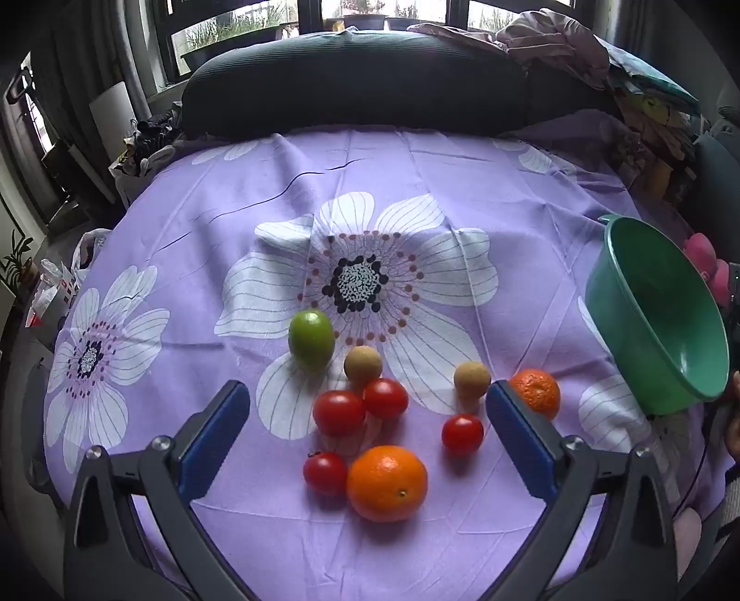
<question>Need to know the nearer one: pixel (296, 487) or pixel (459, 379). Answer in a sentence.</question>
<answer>Pretty sure it's pixel (296, 487).</answer>
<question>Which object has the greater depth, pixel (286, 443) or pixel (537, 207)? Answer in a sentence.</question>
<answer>My answer is pixel (537, 207).</answer>
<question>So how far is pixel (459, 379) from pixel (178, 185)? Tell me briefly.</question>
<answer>Somewhere around 0.484 m.</answer>
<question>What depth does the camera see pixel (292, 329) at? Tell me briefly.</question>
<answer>Around 0.188 m.</answer>
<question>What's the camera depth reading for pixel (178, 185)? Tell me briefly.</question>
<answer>Around 0.358 m.</answer>
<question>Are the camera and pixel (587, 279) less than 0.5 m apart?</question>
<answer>Yes.</answer>
